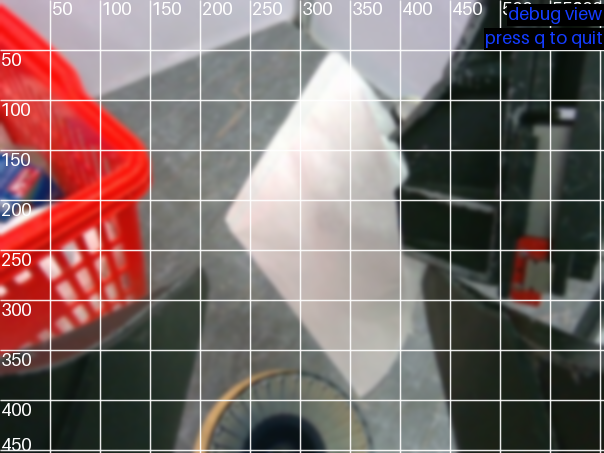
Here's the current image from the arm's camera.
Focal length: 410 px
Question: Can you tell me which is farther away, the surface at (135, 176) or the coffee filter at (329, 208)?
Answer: the surface at (135, 176)

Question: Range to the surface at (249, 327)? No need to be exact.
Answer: approx. 0.46 m

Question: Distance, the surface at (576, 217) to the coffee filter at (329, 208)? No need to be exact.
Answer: approx. 0.09 m

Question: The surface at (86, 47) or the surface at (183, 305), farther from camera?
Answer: the surface at (86, 47)

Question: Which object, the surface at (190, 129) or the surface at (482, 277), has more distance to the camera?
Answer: the surface at (190, 129)

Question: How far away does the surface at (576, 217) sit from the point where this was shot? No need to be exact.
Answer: approx. 0.09 m

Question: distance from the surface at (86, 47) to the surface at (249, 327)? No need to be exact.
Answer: approx. 0.44 m

